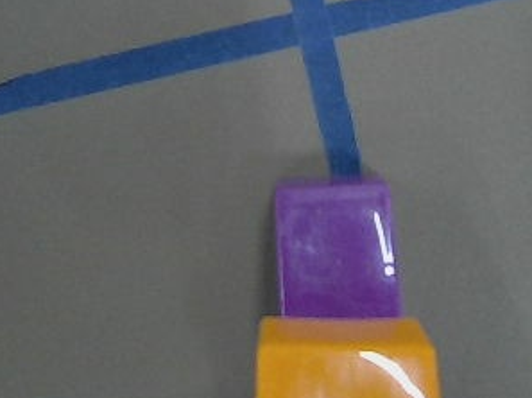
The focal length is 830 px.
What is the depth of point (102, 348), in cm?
24.4
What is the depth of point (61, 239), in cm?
24.4
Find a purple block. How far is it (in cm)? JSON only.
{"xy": [334, 224], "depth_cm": 21.8}
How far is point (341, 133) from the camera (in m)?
0.243
